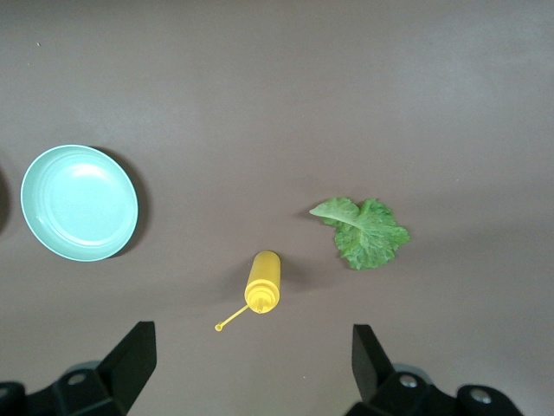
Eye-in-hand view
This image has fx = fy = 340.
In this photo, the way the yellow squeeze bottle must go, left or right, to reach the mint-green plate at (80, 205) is left.
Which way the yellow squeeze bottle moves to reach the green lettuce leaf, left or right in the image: right.
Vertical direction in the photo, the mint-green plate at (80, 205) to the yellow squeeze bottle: down.
